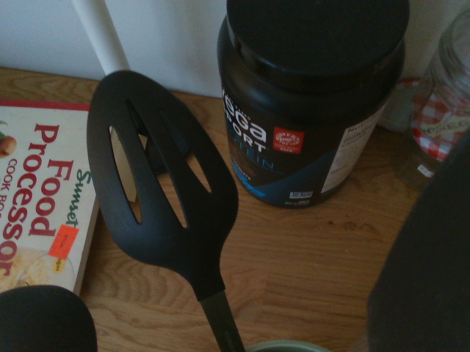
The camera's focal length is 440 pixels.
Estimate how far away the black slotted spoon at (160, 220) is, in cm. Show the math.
Physical size ≈ 6.4 cm
Edges: (116, 243), (234, 183)
Size in pixels = √((234 - 116)² + (243 - 183)²) = 132 px
Depth = focal length × physical size / size in pixels = 440 × 6.4 / 132 = 21.3 cm
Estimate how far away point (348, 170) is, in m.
0.40
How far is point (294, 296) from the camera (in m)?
0.43
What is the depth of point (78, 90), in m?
0.53
